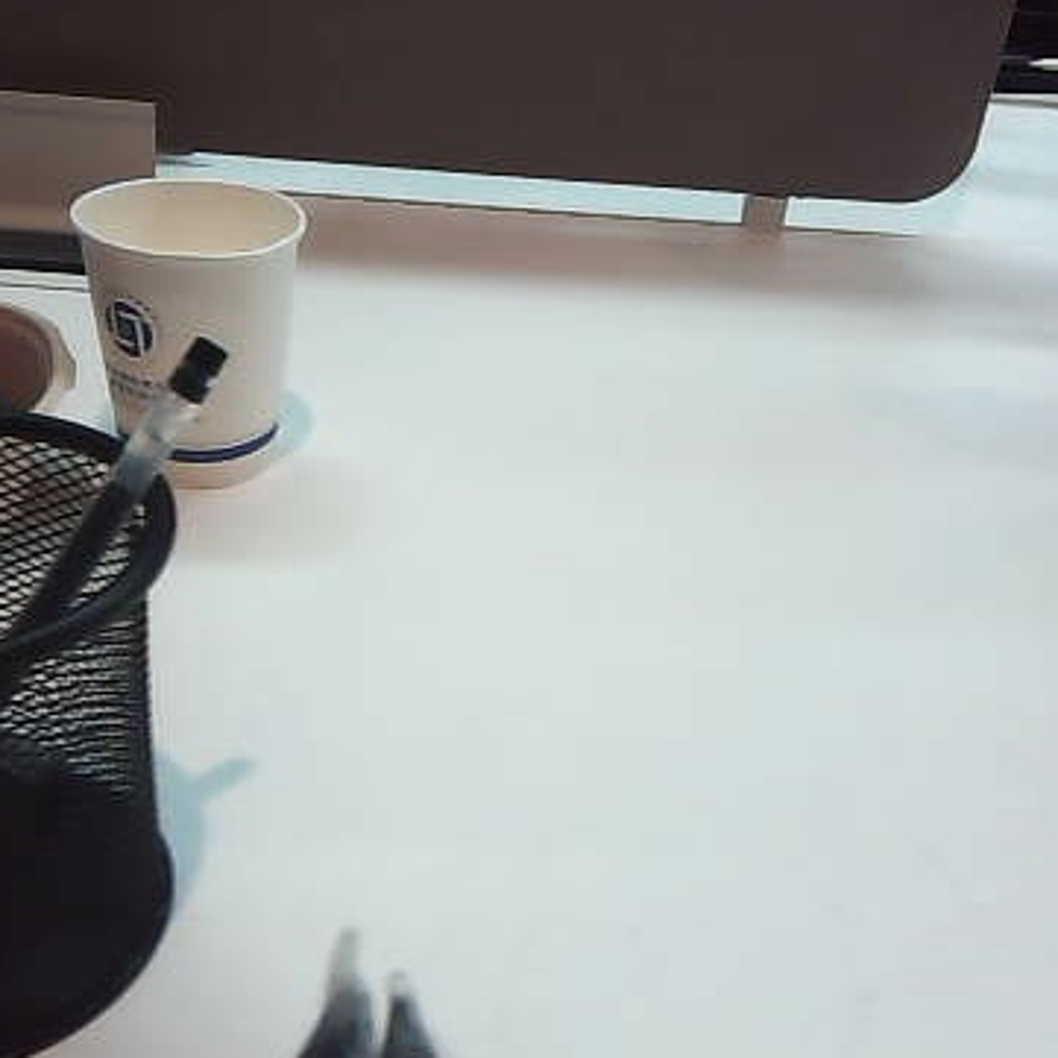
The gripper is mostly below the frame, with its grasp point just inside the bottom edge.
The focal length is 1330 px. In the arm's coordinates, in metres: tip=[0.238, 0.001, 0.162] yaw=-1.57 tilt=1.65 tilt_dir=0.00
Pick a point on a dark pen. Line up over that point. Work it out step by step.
Dark pen: at (80, 555)
Where the gripper would land: below the image
Gap right in the image ≈ -0.068 m
Gap up in the image ≈ 0.144 m
Image right, in the arm's axes = (cos(yaw), sin(yaw)) = (cos(-1.57), sin(-1.57)) = (0.001, -1.000)
Image up, in the arm's axes = (-sin(yaw), cos(yaw)) = (1.000, 0.001)
Move = gap right * image right + gap up * image up = -0.068 * (0.001, -1.000) + 0.144 * (1.000, 0.001) = (0.144, 0.068) m
Goal = tip + move = (0.238, 0.001) + (0.144, 0.068) = (0.382, 0.069) m
Distance to move = sqrt(0.144^2 + 0.068^2) = 0.159 m
Already lined up (within 0.02 m)? 0.159 >= 0.02, so no
